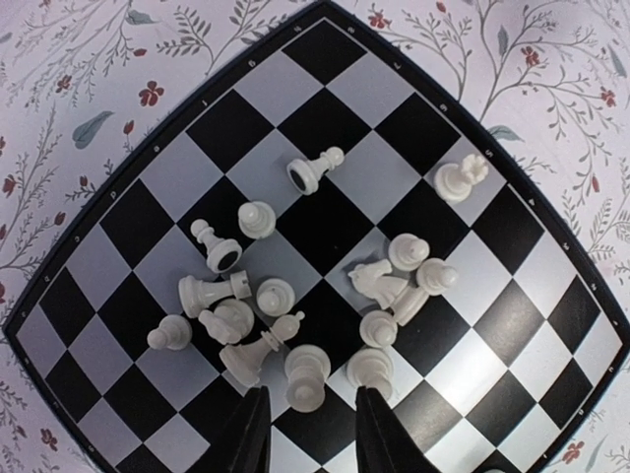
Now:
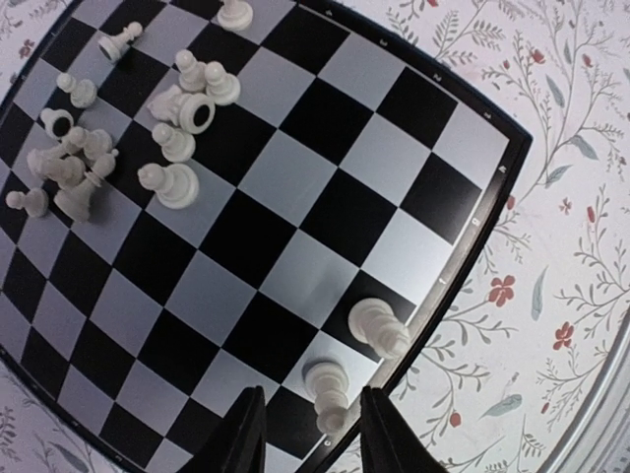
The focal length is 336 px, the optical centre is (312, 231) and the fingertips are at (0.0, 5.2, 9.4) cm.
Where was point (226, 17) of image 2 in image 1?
[449, 189]
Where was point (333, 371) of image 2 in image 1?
out of view
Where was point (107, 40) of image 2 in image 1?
[305, 167]
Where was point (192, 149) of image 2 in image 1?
[393, 338]
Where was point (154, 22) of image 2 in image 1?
[355, 149]
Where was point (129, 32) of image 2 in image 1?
[329, 159]
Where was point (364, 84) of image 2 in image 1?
[545, 293]
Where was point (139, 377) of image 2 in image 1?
out of view
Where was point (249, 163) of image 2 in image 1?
[439, 357]
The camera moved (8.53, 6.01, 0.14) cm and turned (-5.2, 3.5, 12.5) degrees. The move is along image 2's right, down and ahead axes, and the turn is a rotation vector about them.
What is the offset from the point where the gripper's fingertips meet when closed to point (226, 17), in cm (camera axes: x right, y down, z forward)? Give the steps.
Same point in image 1: (449, 189)
Lens distortion: too large to triangulate
Estimated depth ≈ 13.5 cm
Right of the camera ≈ -4.1 cm
Down from the camera ≈ -10.3 cm
Offset = (right, down, depth) - fingertips = (-4.1, -10.3, 13.5) - (0.0, 5.2, 9.4) = (-4.1, -15.5, 4.1) cm
If I closed now, would that point be between the fingertips? no
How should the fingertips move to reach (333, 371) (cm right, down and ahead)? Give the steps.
Same point in image 1: out of view, so can't triangulate
Estimated depth ≈ 13.4 cm
Right of the camera ≈ 0.9 cm
Down from the camera ≈ 5.9 cm
Offset = (right, down, depth) - fingertips = (0.9, 5.9, 13.4) - (0.0, 5.2, 9.4) = (0.9, 0.7, 4.0) cm
If I closed now, would that point be between the fingertips? no
